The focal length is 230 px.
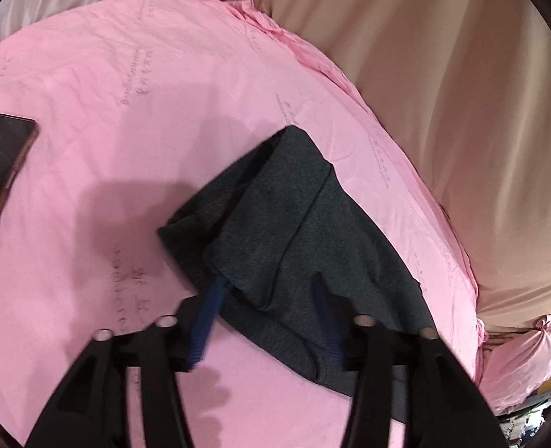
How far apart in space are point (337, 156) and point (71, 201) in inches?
12.23

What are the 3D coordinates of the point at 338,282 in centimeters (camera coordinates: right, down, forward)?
(5.9, 5.5, 20.6)

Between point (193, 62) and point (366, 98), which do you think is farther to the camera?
point (366, 98)

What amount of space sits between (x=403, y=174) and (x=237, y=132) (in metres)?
0.370

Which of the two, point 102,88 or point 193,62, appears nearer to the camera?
point 102,88

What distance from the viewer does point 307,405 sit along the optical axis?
161 millimetres

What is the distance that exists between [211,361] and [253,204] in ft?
0.380

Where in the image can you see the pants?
[303,236]

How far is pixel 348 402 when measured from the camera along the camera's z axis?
0.185 m

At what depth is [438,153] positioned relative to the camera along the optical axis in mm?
355

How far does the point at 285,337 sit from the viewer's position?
0.163m

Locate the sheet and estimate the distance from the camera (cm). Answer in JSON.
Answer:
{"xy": [118, 125], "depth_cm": 14.6}

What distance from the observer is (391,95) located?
34.3cm

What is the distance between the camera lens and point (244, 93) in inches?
9.73

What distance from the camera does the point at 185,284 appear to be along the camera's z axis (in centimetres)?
14.3

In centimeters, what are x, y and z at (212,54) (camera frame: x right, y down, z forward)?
(-8.4, -23.0, 24.3)

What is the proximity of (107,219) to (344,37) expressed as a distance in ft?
1.490

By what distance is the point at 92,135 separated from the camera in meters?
0.130

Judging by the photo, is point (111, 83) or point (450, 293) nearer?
point (111, 83)
